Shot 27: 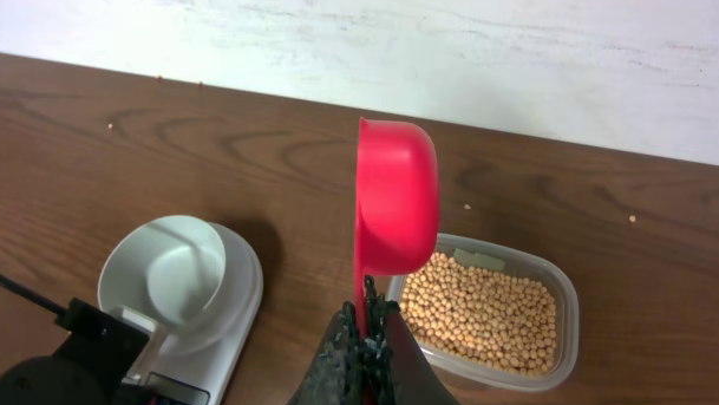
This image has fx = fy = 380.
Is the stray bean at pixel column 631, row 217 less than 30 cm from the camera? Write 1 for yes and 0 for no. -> 0
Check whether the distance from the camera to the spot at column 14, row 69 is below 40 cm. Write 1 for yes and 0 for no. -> 0
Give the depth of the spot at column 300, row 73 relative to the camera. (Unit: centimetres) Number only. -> 53.7
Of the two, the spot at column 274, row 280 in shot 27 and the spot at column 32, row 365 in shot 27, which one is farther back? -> spot at column 274, row 280 in shot 27
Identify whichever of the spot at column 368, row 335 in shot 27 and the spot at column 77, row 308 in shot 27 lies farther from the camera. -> spot at column 77, row 308 in shot 27
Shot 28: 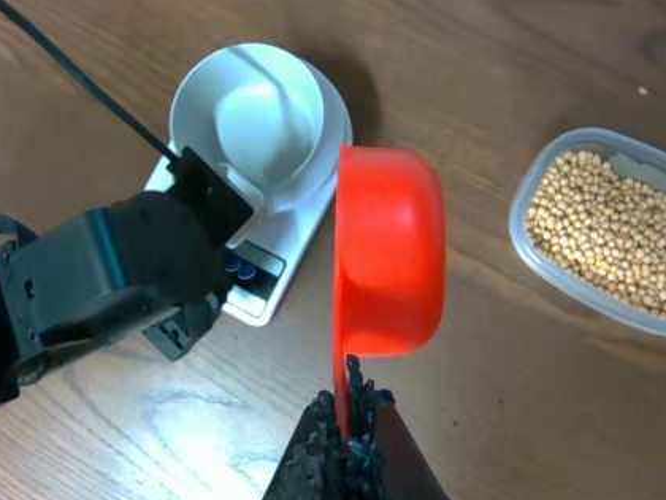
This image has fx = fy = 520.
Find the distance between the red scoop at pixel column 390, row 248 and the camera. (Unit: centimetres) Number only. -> 10.2
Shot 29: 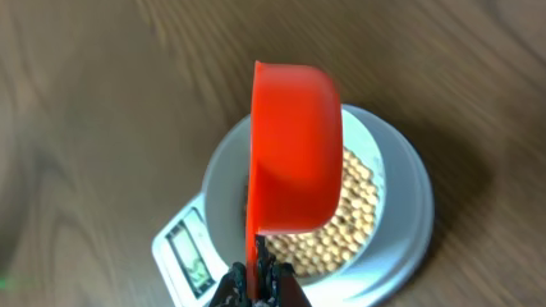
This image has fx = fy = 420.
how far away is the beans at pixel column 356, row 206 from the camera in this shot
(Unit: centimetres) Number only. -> 26.8
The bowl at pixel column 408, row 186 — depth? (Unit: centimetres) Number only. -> 26.5
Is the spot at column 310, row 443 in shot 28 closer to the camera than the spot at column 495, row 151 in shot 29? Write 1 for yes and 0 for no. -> 1
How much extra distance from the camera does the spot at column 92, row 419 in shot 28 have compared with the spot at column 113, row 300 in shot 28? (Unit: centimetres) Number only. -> 23.8
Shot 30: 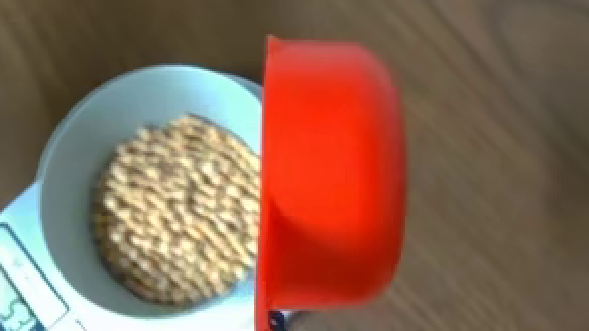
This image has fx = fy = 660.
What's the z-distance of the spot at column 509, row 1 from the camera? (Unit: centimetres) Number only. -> 39.4
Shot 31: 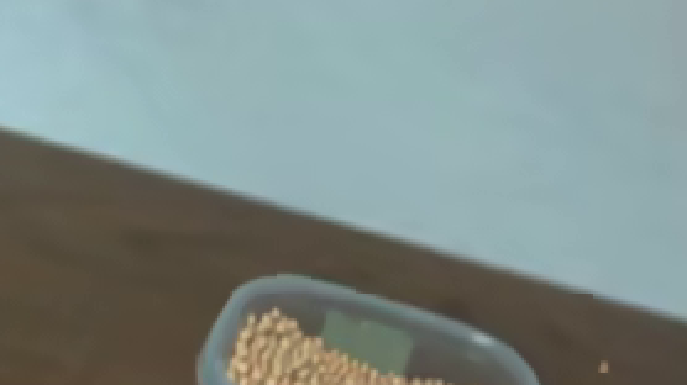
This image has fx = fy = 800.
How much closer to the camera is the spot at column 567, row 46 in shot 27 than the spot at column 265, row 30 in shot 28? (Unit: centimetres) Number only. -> 7.7
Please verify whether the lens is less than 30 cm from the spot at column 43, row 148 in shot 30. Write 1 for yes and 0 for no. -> 0
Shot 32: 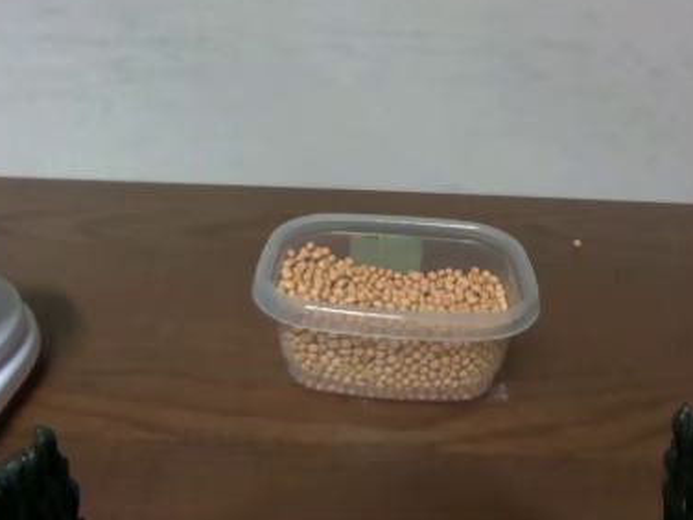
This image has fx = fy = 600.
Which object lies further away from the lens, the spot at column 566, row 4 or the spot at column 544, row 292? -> spot at column 566, row 4
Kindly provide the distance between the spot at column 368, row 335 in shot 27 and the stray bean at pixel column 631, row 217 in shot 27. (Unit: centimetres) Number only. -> 49.5
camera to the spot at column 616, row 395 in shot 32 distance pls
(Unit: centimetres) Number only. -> 35.7
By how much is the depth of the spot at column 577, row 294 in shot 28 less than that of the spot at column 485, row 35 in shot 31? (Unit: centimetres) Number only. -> 21.6
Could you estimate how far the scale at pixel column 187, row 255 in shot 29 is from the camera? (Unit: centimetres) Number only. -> 34.4
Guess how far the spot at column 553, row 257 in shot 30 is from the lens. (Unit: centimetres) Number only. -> 34.6
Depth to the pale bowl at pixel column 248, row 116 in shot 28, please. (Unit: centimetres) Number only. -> 43.6
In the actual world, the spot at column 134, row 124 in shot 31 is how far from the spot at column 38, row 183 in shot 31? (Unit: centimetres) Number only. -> 9.3
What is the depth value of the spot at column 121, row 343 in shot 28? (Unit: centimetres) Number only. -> 46.3
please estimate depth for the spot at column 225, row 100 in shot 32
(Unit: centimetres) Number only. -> 58.7
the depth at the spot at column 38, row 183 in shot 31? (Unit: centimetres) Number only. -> 57.5
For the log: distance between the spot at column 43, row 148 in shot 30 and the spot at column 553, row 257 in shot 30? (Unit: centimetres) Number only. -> 30.1
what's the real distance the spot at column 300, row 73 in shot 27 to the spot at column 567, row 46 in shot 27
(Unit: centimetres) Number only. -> 33.2
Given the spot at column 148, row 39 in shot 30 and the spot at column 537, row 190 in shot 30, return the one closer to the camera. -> spot at column 537, row 190 in shot 30
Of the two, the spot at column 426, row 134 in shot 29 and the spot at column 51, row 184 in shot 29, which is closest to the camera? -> spot at column 426, row 134 in shot 29
